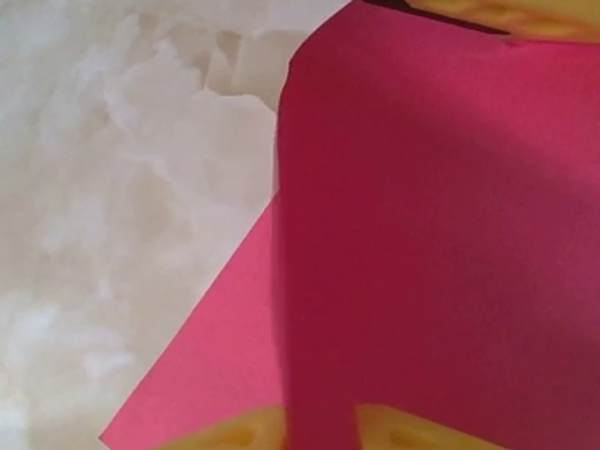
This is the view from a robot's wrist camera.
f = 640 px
> Is the spot at pixel [331, 123] more than 3 inches from where the picture was taken? Return a boolean.
True
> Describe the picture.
Bright pink paper-like material, partly in darker shade, lies over a pale marbled surface, with yellow gripper parts at the edges.
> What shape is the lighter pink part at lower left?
It is roughly triangular.
> Determine the distance from the spot at pixel [302, 224] to the spot at pixel [486, 397].
2.3 inches.
> Tell me how far it is between the pink paper sheet at [485, 219] and the spot at pixel [331, 123].
1.9 inches.
> What's the depth of the pink paper sheet at [485, 219] in this frame?
5.5 inches.
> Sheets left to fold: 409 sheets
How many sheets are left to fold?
409 sheets
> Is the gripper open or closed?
It looks mostly closed, with pink material between the yellow fingers.
